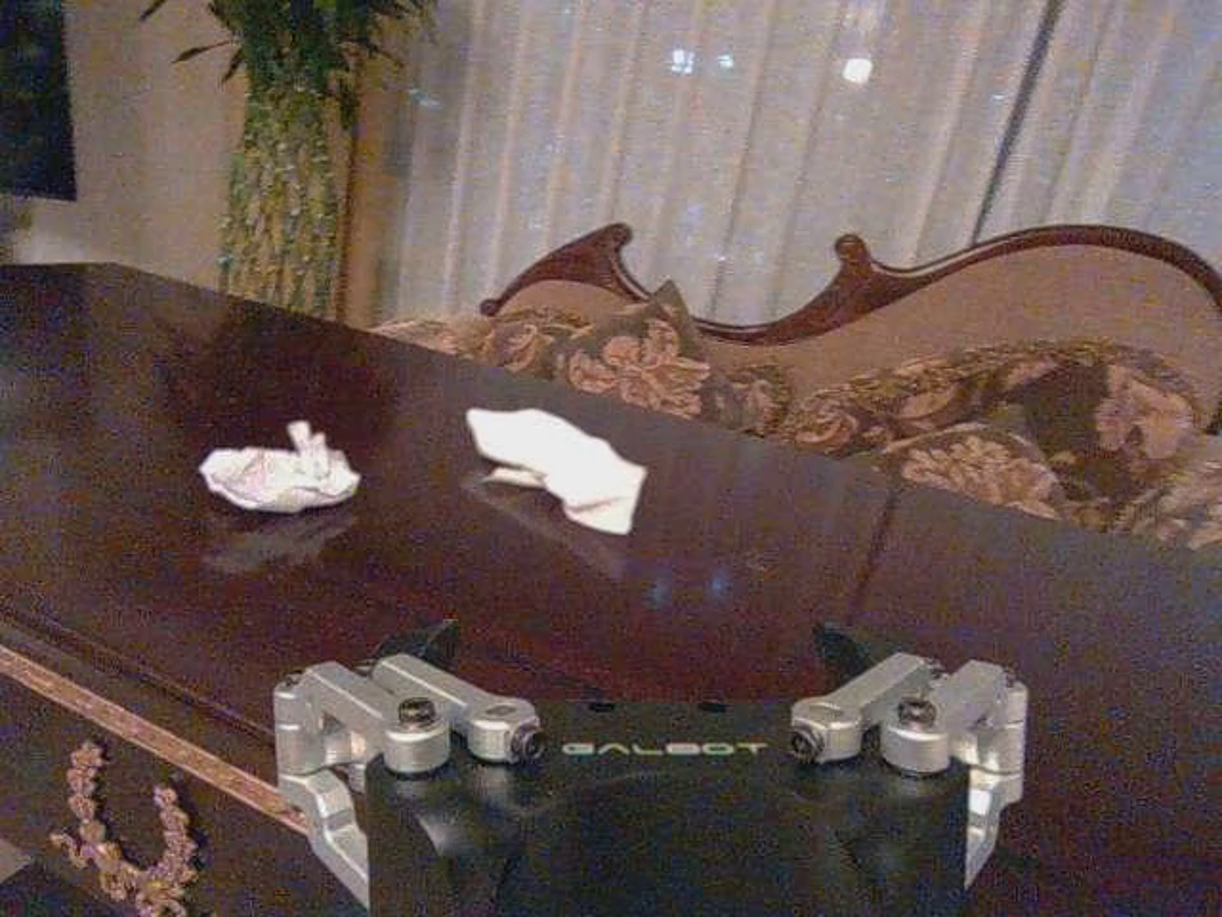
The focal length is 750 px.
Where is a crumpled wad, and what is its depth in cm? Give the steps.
Pixel: (279, 476)
Edges: (222, 496), (342, 453)
Size in pixels = sqrt((342 - 222)^2 + (496 - 453)^2) = 127 px
Actual size: about 6.0 cm
Depth = focal length * actual size / size in pixels = 750 * 6.0 / 127 = 35.4 cm
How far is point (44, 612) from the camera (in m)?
0.263
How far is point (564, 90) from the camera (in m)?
2.446
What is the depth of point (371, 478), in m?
0.411
